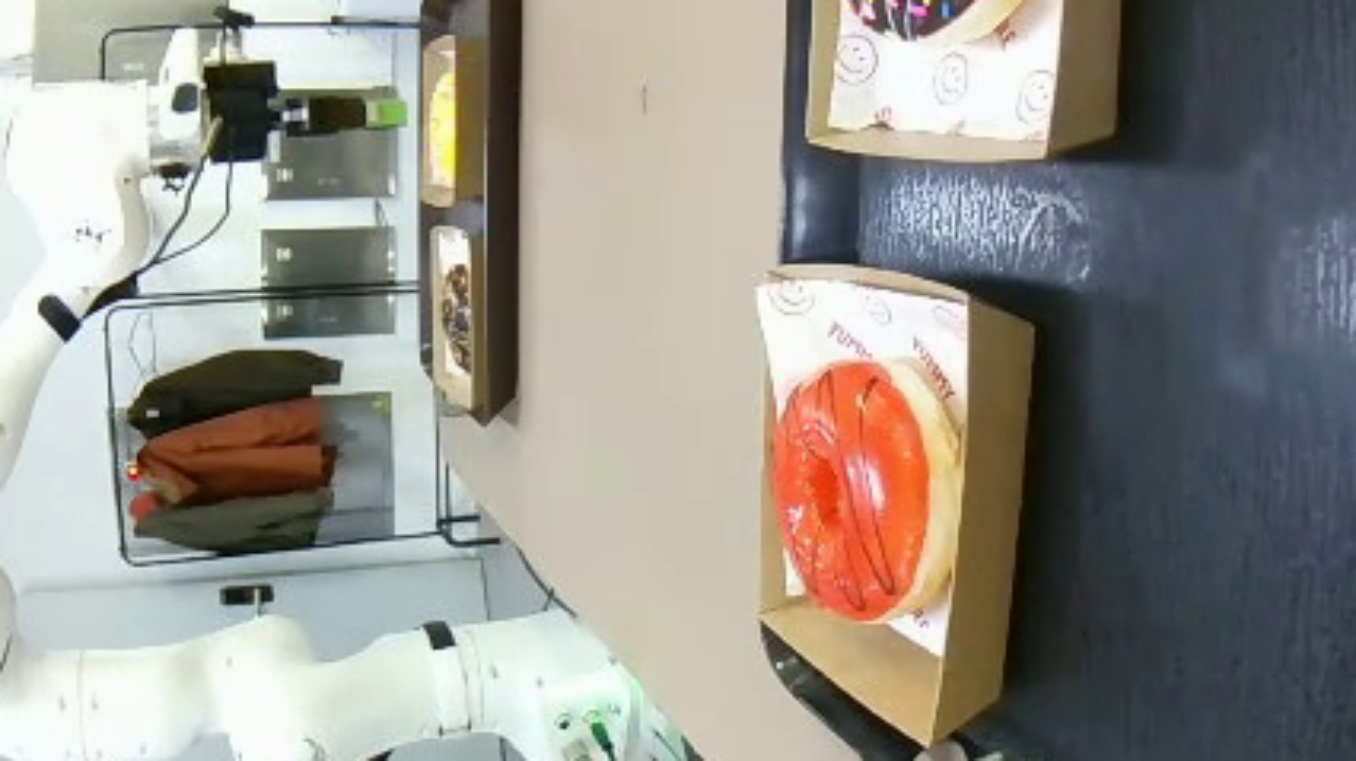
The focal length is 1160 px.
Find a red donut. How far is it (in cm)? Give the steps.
Location: (867, 472)
Endpoints: (865, 364), (865, 619)
Apparent span = 619 - 364 = 255 px
Actual span ~ 8.7 cm
Depth = focal length * actual span / apparent span = 1160 * 8.7 / 255 = 39.6 cm
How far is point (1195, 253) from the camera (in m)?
0.278
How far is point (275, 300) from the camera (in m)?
4.056
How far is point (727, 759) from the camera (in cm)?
59.9
